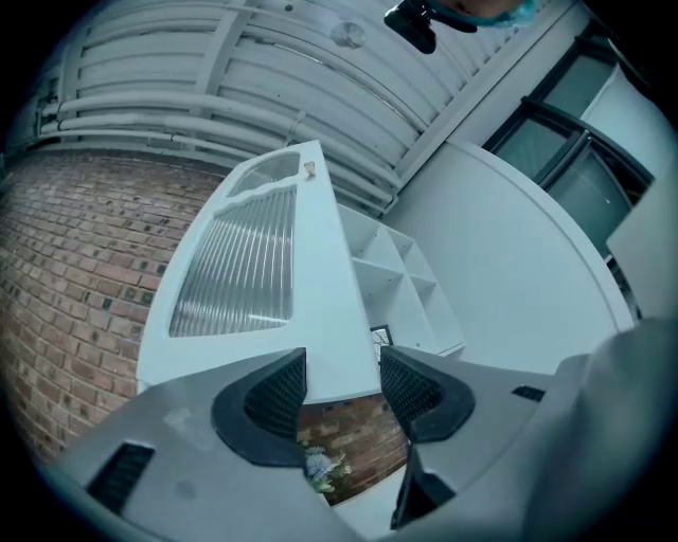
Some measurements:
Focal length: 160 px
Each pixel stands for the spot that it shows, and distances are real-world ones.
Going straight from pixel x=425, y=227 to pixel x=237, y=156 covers 1.549 m.
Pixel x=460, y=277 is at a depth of 0.948 m.
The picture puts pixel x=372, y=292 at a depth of 0.710 m.
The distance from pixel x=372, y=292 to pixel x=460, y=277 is 0.714 m.
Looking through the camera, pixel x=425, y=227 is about 1.261 m away.
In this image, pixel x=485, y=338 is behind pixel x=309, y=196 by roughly 0.543 m.
